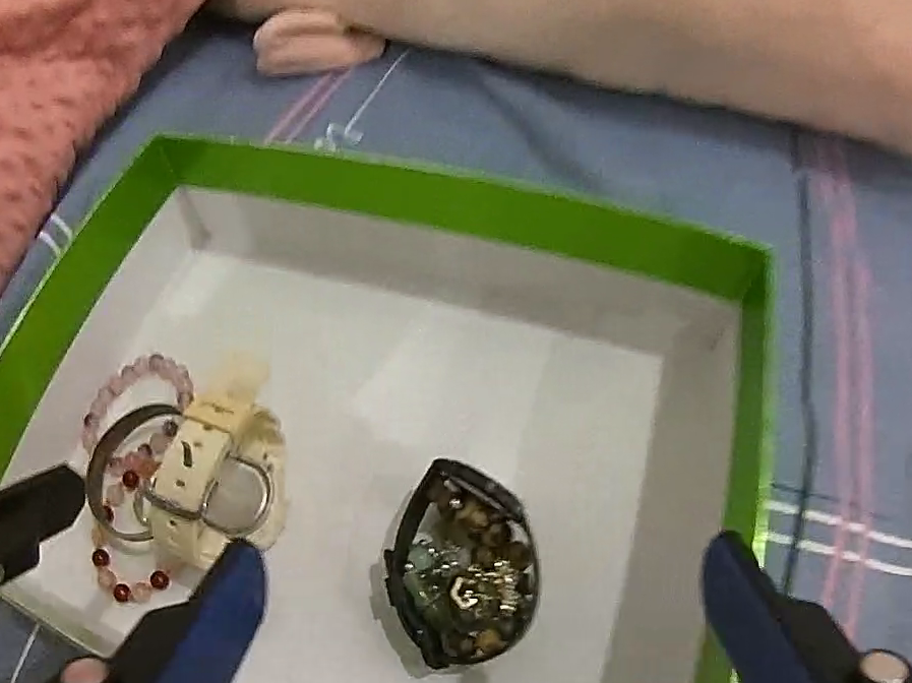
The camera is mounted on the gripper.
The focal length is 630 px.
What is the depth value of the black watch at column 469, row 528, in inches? Around 8.5 in.
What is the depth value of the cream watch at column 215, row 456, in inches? Around 7.5 in.
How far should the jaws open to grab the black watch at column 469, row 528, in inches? Around 2.2 in.
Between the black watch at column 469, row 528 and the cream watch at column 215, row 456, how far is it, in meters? Around 0.091 m.
